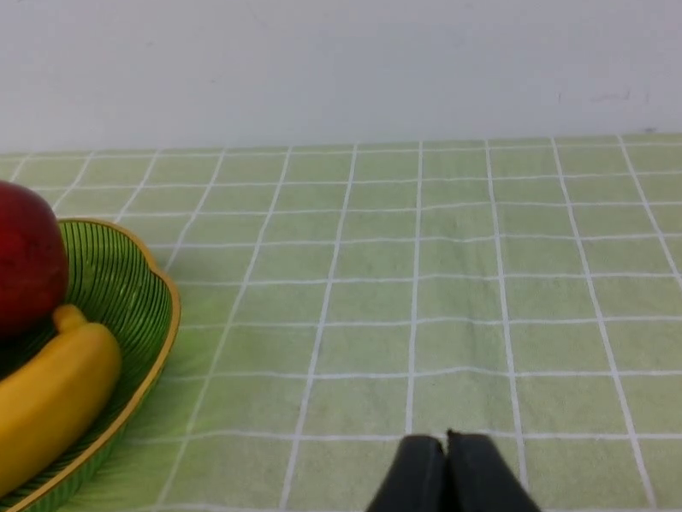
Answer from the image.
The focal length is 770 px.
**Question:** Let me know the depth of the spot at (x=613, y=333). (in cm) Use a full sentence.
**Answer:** From the lens, the spot at (x=613, y=333) is about 36 cm away.

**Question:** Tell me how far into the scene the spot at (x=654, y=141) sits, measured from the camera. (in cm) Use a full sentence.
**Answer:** The spot at (x=654, y=141) appears at a camera distance of 53 cm.

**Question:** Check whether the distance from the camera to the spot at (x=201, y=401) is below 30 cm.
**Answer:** no

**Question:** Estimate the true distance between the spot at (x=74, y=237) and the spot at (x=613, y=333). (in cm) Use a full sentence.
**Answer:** The 3D distance between the spot at (x=74, y=237) and the spot at (x=613, y=333) comes to 28 cm.

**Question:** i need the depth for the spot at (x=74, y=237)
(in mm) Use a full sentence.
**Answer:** Measured from the camera, the spot at (x=74, y=237) is 419 mm away.

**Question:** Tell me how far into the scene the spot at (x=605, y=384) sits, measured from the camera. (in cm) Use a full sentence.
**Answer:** From the lens, the spot at (x=605, y=384) is about 34 cm away.

